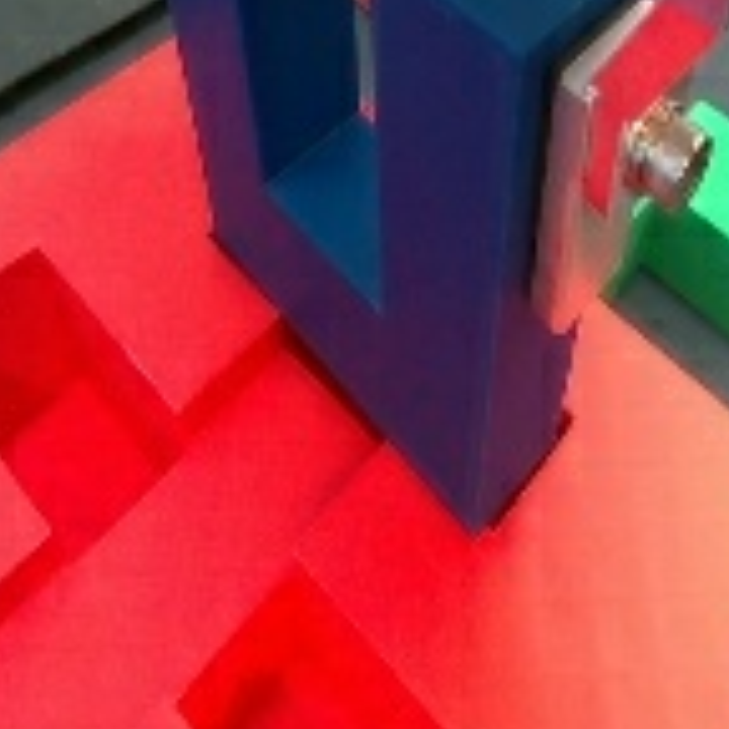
Q: Point (x=88, y=640) or point (x=513, y=113): which one is farther away from the camera? Return JSON.
A: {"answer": "point (x=88, y=640)"}
Q: Point (x=559, y=599) or point (x=43, y=179): which one is farther away from the camera? Return JSON.
A: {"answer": "point (x=43, y=179)"}
Q: Point (x=529, y=240) or point (x=118, y=397): which one is farther away from the camera? Return JSON.
A: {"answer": "point (x=118, y=397)"}
Q: Distance of point (x=311, y=549) from the lens (centimeters)? Return JSON.
A: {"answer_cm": 18.1}
Q: Estimate the distance that separates point (x=43, y=179) and point (x=513, y=113). Use centimeters. Return JSON.
A: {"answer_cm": 17.2}
